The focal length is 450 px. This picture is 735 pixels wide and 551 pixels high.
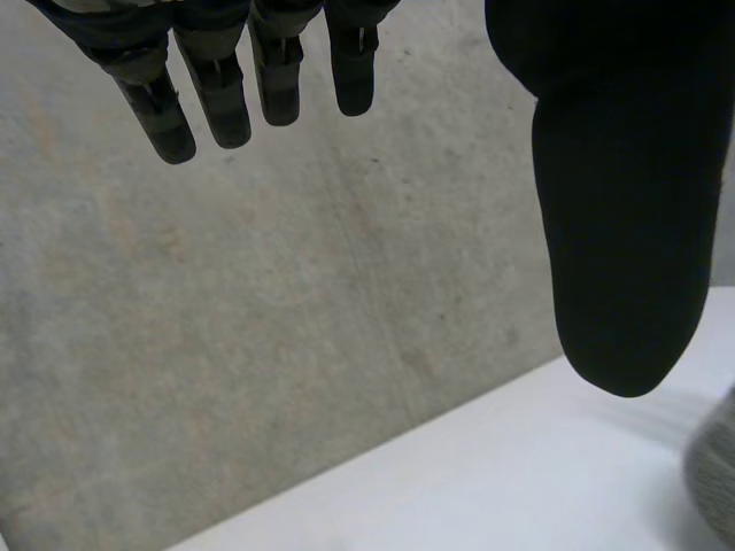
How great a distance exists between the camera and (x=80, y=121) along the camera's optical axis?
0.590 metres

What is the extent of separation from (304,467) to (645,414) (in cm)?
49.0

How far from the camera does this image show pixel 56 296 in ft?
1.926

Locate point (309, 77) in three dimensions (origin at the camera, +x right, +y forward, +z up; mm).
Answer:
(-88, 671, 302)

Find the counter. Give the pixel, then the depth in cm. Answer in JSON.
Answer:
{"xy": [517, 483], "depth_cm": 54.2}

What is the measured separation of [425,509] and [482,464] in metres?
0.101

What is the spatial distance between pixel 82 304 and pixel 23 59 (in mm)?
321

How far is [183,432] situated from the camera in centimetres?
63.3

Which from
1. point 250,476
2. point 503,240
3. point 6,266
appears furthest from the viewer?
point 503,240

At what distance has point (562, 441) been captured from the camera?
1.943 ft

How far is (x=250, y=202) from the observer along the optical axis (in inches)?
25.66

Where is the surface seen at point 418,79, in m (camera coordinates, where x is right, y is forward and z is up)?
(0.080, 0.718, 0.319)

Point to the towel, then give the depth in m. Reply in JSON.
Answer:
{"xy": [718, 471], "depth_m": 0.312}

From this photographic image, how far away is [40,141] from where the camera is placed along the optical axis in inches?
22.74

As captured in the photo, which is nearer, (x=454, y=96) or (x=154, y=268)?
(x=154, y=268)

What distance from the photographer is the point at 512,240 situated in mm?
770

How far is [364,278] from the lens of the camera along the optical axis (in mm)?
700

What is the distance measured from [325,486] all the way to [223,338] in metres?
0.259
